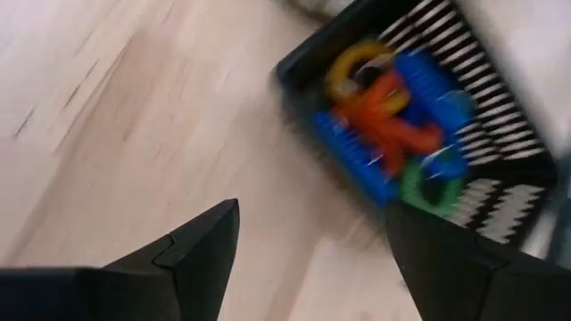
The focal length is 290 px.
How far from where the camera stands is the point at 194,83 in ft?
0.52

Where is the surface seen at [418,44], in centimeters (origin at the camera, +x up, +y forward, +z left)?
(7.5, 18.0, -8.2)

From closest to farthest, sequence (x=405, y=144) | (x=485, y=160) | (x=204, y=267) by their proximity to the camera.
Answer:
(x=204, y=267) → (x=405, y=144) → (x=485, y=160)

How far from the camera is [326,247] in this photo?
178 mm

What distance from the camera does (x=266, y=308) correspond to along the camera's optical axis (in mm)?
164

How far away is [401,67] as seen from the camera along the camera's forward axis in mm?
175

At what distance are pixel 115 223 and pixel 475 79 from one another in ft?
0.72

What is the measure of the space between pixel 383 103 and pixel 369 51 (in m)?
0.04

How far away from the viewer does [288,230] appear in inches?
6.72

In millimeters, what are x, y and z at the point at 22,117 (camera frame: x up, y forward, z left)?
(21, 132, 123)

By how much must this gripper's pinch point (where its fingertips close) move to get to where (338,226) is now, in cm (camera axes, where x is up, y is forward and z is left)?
(-2.0, 7.2, -2.2)

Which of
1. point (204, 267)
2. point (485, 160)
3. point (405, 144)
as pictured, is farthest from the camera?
point (485, 160)

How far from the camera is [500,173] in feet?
0.64

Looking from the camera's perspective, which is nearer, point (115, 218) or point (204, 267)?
point (204, 267)

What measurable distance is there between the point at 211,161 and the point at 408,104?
12.3 centimetres

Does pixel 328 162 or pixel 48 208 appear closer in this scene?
pixel 48 208

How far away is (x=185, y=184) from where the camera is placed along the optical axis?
154 mm

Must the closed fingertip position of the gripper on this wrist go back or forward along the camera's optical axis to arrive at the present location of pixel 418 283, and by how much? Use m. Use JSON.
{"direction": "back", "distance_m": 0.027}

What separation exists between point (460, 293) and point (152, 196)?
13.8 centimetres

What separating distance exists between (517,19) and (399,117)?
0.591ft

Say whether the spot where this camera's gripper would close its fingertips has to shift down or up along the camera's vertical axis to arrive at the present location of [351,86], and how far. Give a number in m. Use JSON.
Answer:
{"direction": "up", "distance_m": 0.067}

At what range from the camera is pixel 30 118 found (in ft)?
0.44

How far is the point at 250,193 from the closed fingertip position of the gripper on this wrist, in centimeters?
6.4

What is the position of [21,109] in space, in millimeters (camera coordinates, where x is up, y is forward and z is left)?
(25, 132, 123)

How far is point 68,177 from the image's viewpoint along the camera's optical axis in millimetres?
137

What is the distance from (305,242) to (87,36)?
0.16 m

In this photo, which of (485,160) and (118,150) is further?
(485,160)
